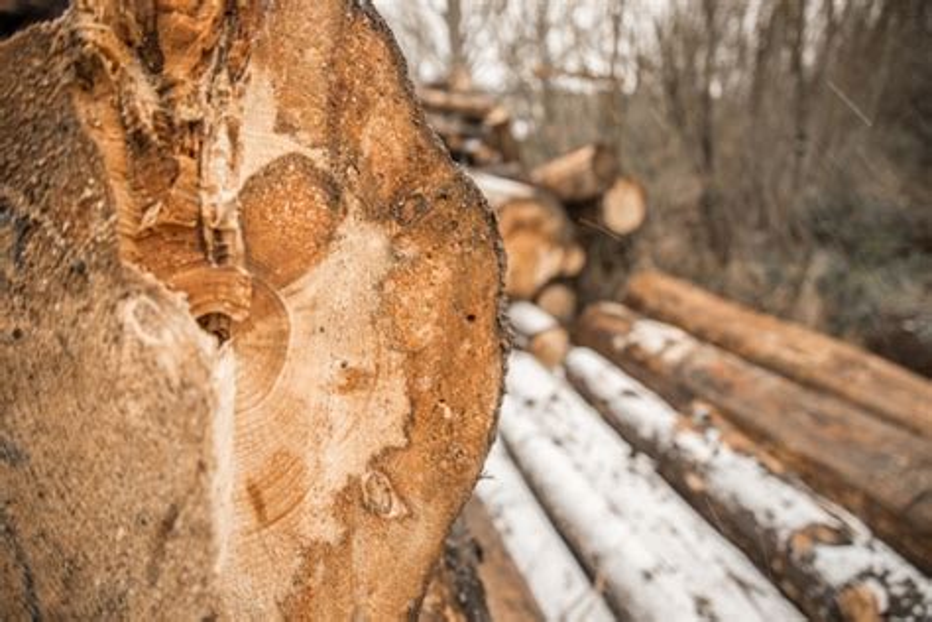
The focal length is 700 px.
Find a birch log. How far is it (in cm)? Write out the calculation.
Pixel: (539, 333)
Endpoints: (512, 306), (561, 361)
Size in the image = √((561 − 512)² + (361 − 306)²) = 74 px
Actual size ≈ 27.2 cm
Distance = focal length × actual size / size in the image = 700 × 27.2 / 74 = 257.3 cm
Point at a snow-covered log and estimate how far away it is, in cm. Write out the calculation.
Pixel: (531, 235)
Endpoints: (496, 176), (553, 278)
Size in the image = √((553 − 496)² + (278 − 176)²) = 117 px
Actual size ≈ 44.6 cm
Distance = focal length × actual size / size in the image = 700 × 44.6 / 117 = 266.8 cm
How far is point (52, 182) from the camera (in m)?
0.937
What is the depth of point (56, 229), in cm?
94.1
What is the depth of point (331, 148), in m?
1.021
